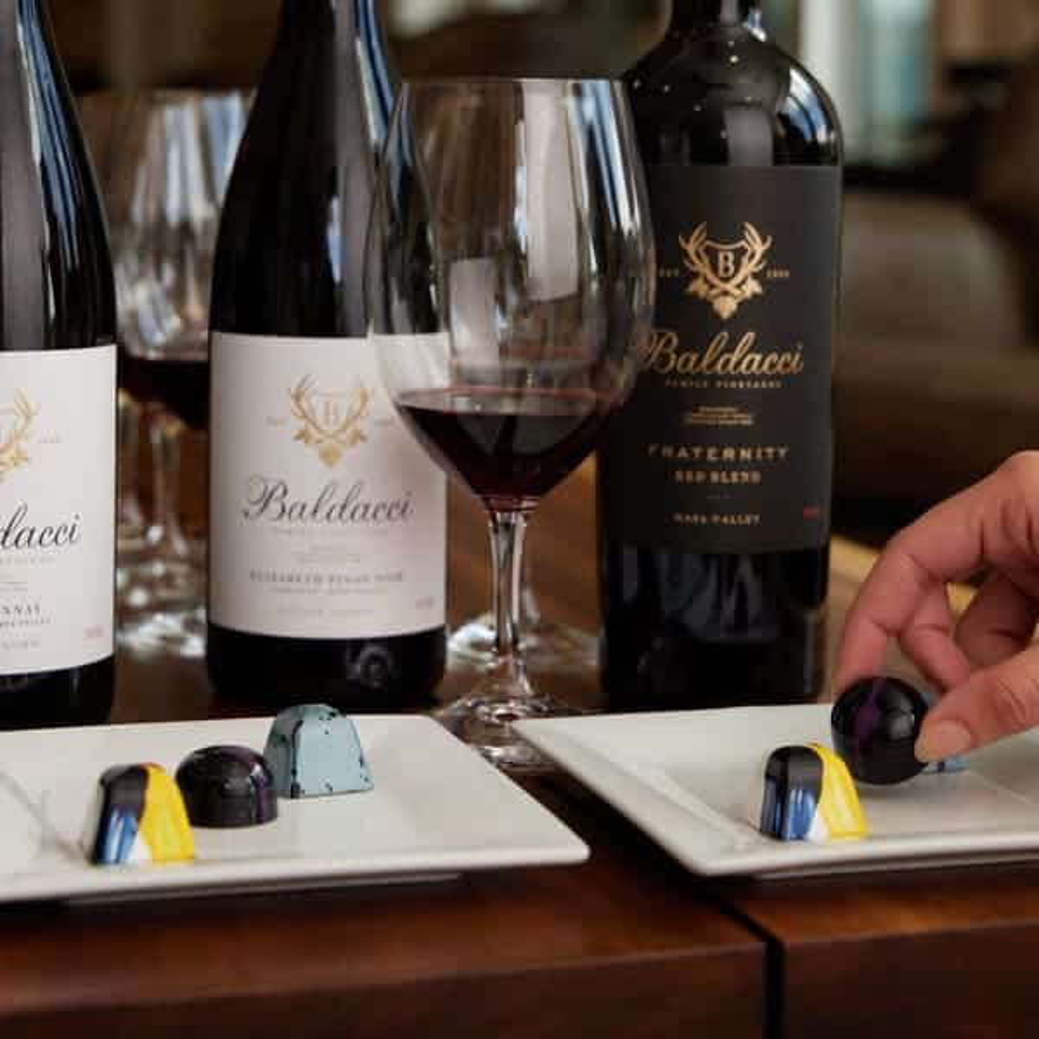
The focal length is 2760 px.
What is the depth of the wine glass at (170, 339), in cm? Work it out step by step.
Edges: (181, 92), (131, 646)
True size ≈ 22.4 cm
Apparent size = √((181 − 131)² + (646 − 92)²) = 556 px
Depth = focal length × true size ÷ apparent size = 2760 × 22.4 ÷ 556 = 111.2 cm
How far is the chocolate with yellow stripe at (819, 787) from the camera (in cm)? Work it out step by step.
Edges: (759, 809), (863, 810)
True size ≈ 2.7 cm
Apparent size = √((863 − 759)² + (810 − 809)²) = 104 px
Depth = focal length × true size ÷ apparent size = 2760 × 2.7 ÷ 104 = 71.7 cm
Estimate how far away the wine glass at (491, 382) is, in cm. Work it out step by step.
Edges: (509, 77), (509, 773)
True size ≈ 20.4 cm
Apparent size = 773 − 77 = 696 px
Depth = focal length × true size ÷ apparent size = 2760 × 20.4 ÷ 696 = 80.9 cm
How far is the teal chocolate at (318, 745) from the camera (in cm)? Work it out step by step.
Edges: (263, 752), (364, 752)
True size ≈ 2.7 cm
Apparent size = 364 − 263 = 101 px
Depth = focal length × true size ÷ apparent size = 2760 × 2.7 ÷ 101 = 73.8 cm
